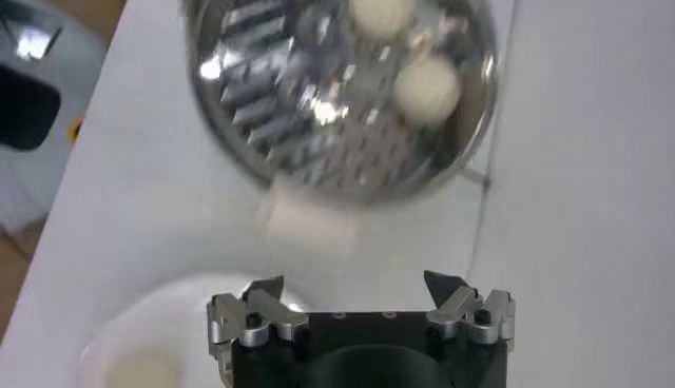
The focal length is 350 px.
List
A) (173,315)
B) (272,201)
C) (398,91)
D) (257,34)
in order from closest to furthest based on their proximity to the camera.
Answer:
(272,201) → (257,34) → (398,91) → (173,315)

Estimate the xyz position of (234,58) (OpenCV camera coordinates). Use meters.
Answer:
(-0.102, -0.137, 0.335)

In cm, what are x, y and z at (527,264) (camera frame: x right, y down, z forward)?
(29.2, 9.9, 53.8)

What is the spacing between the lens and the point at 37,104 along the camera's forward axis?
80.8cm

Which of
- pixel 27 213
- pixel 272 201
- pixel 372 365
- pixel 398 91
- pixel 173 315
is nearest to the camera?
pixel 372 365

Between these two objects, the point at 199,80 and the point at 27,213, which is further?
the point at 27,213

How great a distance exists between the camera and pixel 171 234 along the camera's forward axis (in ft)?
1.440

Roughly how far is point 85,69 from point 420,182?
95.9cm

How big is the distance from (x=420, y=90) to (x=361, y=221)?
8.84 inches

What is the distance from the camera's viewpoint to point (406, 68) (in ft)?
1.248

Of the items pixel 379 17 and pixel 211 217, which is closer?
pixel 379 17

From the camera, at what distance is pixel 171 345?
0.424 metres

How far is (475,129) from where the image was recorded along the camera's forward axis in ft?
1.136

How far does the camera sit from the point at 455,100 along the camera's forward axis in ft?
1.218

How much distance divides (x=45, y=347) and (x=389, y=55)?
508 millimetres

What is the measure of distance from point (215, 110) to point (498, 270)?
47.4 centimetres

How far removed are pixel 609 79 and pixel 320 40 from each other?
0.444 meters

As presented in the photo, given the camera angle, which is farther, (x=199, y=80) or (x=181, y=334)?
(x=181, y=334)

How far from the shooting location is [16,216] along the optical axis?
818 millimetres

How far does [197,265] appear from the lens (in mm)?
446

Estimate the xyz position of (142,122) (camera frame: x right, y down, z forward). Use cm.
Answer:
(-25.1, -9.9, 43.9)

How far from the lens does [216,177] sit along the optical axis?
1.516 ft

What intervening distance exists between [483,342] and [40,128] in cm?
104.0
